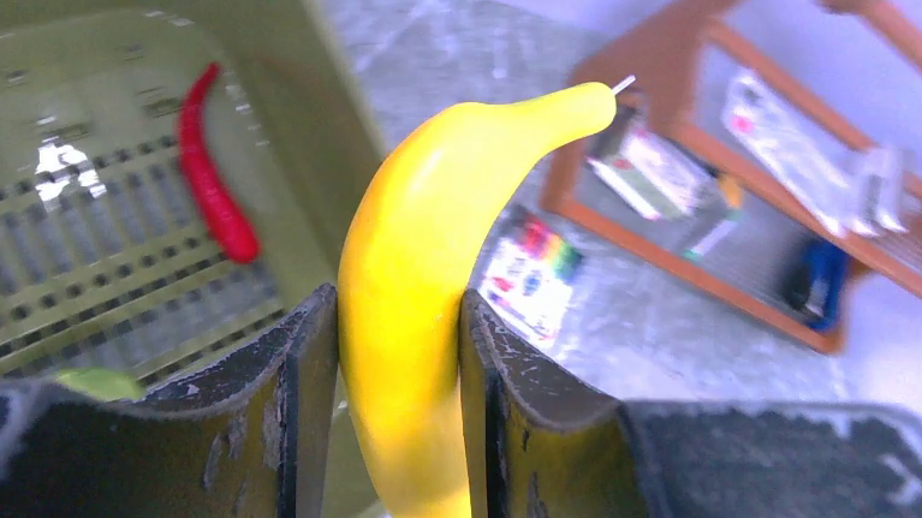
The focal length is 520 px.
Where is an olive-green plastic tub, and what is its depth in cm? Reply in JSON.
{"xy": [75, 274], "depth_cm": 34.7}
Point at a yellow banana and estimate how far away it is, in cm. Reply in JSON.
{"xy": [447, 180], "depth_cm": 12.3}
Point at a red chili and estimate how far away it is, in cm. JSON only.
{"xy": [231, 230], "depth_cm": 37.2}
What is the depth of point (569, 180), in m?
0.529
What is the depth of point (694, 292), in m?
0.631
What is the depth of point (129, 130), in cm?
37.6
